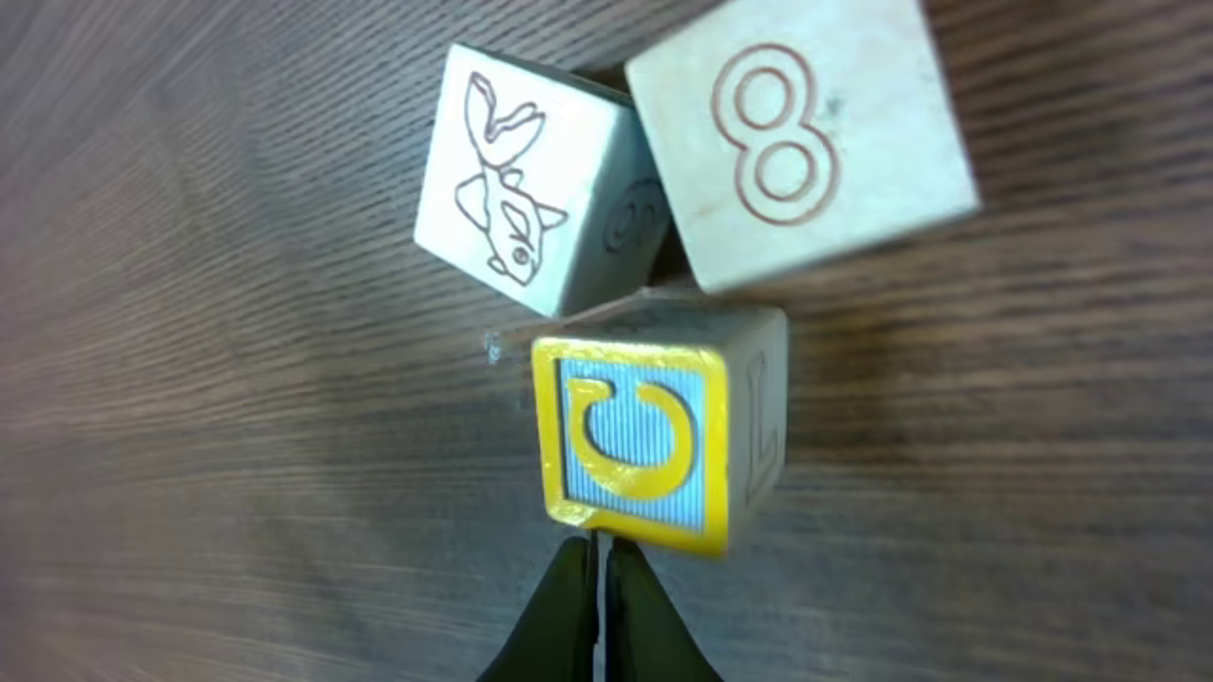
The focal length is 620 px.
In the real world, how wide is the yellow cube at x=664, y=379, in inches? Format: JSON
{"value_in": 1.5}
